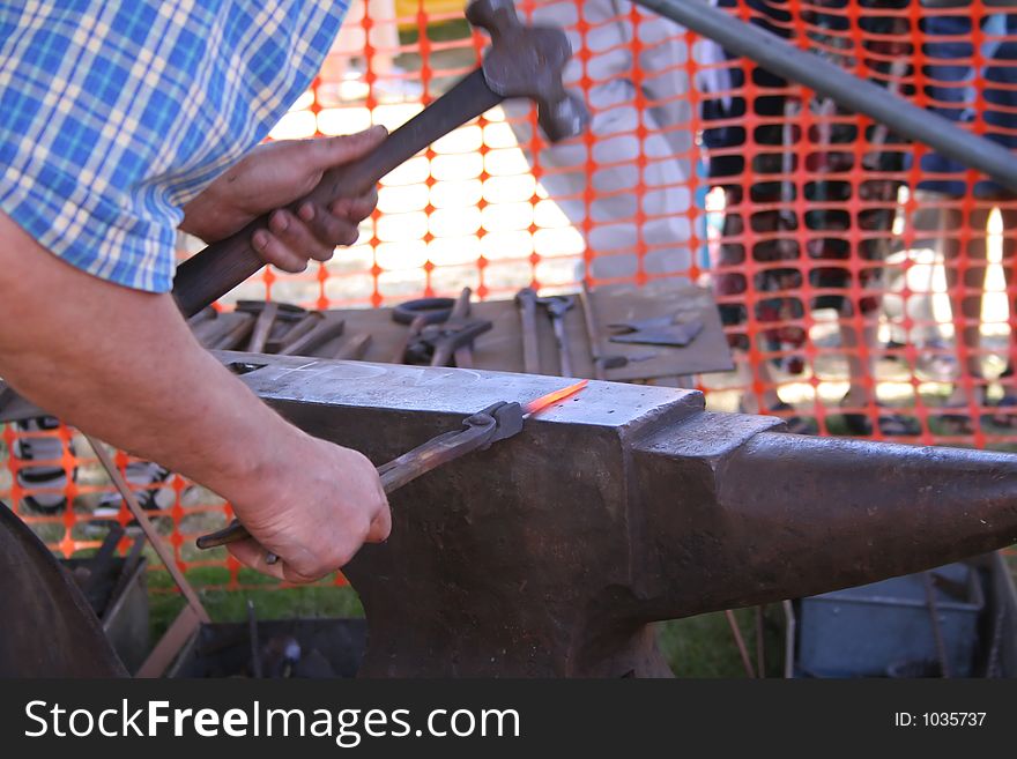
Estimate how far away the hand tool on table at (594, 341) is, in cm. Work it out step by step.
Opposite edges: (581, 284), (629, 364)
True size ~ 22.0 cm
Size in the image = sqrt((629 - 581)**2 + (364 - 284)**2) = 93 px
Focal length ~ 1250 px
Depth = focal length * true size / size in the image = 1250 * 22.0 / 93 = 295.7 cm
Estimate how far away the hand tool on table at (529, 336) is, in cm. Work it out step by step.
Opposite edges: (525, 287), (530, 374)
True size ~ 21.9 cm
Size in the image = sqrt((530 - 525)**2 + (374 - 287)**2) = 87 px
Depth = focal length * true size / size in the image = 1250 * 21.9 / 87 = 314.7 cm
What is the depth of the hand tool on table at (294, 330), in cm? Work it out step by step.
Opposite edges: (264, 352), (322, 313)
True size ~ 17.3 cm
Size in the image = sqrt((322 - 264)**2 + (352 - 313)**2) = 70 px
Depth = focal length * true size / size in the image = 1250 * 17.3 / 70 = 308.9 cm
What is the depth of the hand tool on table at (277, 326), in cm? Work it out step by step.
Opposite edges: (238, 311), (308, 312)
True size ~ 18.3 cm
Size in the image = sqrt((308 - 238)**2 + (312 - 311)**2) = 70 px
Depth = focal length * true size / size in the image = 1250 * 18.3 / 70 = 326.8 cm
